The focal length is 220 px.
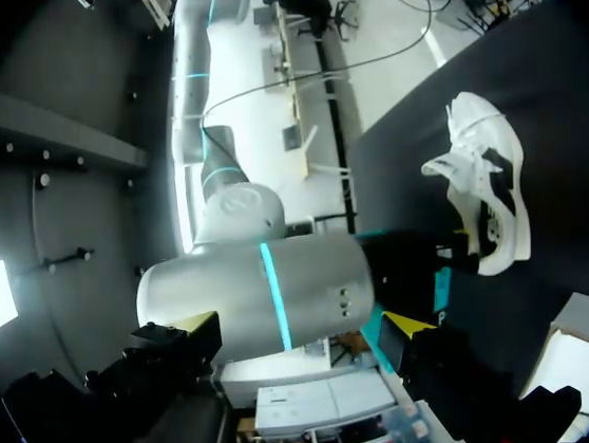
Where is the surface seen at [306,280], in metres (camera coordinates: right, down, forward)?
(0.008, 0.041, 0.150)

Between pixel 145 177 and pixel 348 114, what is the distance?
3115mm

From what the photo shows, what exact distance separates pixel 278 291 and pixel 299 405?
3246mm

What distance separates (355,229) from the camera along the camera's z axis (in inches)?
130.21

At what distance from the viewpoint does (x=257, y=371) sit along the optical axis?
119.00 inches

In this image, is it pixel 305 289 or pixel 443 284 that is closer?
pixel 305 289

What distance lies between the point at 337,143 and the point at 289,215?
1345 millimetres

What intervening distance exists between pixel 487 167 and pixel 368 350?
11.369ft

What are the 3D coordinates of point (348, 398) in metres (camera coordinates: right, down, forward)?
(0.721, 2.387, 2.262)

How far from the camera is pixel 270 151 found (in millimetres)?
3170

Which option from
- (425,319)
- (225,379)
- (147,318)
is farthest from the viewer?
(225,379)

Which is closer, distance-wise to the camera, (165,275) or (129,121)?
(165,275)

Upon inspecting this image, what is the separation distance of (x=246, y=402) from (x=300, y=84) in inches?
208.29

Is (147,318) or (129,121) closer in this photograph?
(147,318)

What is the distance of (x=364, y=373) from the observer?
2695 millimetres

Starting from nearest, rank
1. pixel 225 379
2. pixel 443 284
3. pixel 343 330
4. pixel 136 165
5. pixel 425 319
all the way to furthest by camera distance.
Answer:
1. pixel 343 330
2. pixel 425 319
3. pixel 443 284
4. pixel 136 165
5. pixel 225 379

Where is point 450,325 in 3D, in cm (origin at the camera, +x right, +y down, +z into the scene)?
(36.9, 24.2, 39.1)

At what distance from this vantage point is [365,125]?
94.51 inches

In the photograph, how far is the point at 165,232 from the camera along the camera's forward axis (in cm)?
287.5

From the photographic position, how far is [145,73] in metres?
2.605

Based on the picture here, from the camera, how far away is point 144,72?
258.5cm

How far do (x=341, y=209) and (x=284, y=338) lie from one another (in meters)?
3.202

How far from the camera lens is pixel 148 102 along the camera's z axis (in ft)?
8.812
